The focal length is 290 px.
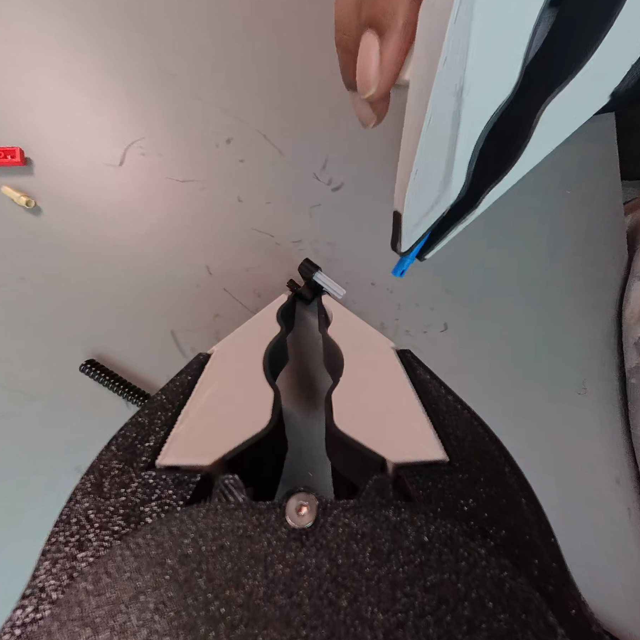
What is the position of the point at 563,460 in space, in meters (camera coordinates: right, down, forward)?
(0.141, 0.082, 0.168)

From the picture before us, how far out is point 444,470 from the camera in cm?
6.2

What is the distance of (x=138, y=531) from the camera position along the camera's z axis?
0.050 metres

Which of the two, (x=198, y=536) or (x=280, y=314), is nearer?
(x=198, y=536)

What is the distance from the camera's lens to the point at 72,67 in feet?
0.501

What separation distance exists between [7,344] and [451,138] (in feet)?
0.631

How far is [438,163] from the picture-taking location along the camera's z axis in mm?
83

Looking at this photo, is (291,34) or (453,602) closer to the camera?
(453,602)

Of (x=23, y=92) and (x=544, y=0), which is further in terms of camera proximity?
(x=23, y=92)

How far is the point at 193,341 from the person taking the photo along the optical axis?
5.59 inches

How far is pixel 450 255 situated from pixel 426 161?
0.106 metres

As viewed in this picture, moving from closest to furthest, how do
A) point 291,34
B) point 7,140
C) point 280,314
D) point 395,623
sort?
point 395,623 → point 280,314 → point 7,140 → point 291,34

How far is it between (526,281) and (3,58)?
0.315m

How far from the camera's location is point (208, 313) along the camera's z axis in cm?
14.6

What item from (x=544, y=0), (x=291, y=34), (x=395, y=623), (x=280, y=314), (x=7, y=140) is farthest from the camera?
(x=291, y=34)

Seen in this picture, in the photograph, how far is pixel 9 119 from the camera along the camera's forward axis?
0.142m

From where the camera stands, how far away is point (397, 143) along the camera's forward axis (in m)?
0.184

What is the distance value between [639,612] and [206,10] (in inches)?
16.84

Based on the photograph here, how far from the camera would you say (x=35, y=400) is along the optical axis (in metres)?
0.125

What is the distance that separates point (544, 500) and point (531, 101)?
0.635ft

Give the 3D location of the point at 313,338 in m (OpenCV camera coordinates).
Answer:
(-0.004, 0.010, 0.154)

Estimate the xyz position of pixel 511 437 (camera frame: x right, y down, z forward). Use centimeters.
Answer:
(10.9, 6.8, 16.5)

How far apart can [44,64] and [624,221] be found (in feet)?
1.208
